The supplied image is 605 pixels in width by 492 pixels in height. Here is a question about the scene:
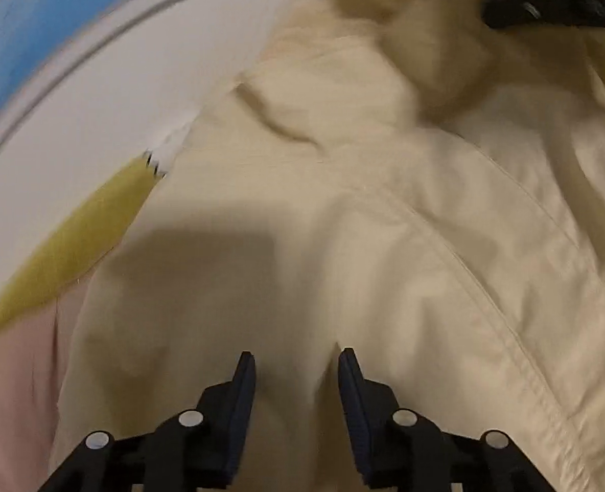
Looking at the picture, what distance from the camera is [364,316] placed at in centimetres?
11.2

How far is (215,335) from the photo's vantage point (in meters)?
0.103

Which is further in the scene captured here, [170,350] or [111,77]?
[111,77]

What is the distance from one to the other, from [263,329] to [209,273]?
3.1 cm

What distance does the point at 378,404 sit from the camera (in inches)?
2.87

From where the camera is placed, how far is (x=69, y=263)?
0.711 feet

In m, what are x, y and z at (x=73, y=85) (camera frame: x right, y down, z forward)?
(-0.149, -0.112, 0.145)

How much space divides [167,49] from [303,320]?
19.1 cm

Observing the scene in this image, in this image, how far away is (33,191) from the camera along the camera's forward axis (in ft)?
0.572

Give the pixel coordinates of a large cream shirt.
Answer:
[395,246]

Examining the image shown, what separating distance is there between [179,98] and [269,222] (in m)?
0.141

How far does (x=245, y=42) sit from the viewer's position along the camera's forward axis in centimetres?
18.5

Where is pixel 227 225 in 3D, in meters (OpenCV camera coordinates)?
(-0.030, -0.009, 0.124)

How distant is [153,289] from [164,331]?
18 millimetres

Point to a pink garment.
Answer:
[17,389]

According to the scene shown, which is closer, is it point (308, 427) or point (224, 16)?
point (308, 427)

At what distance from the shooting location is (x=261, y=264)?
0.385 ft

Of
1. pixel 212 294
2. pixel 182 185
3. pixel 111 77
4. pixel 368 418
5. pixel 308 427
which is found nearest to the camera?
pixel 368 418

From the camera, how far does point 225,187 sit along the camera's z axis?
0.133m
